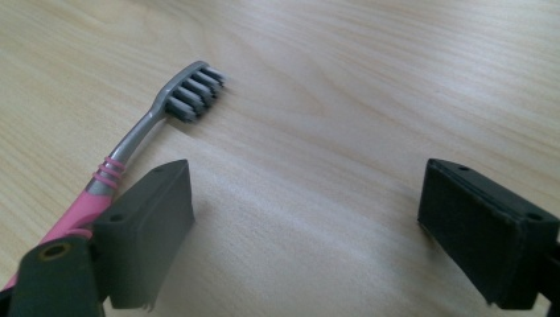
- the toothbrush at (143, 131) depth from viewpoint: 11 centimeters.
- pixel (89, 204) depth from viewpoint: 9 centimeters.
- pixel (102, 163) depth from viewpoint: 10 centimeters.
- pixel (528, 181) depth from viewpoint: 11 centimeters.
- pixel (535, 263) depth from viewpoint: 6 centimeters.
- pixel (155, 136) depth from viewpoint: 12 centimeters.
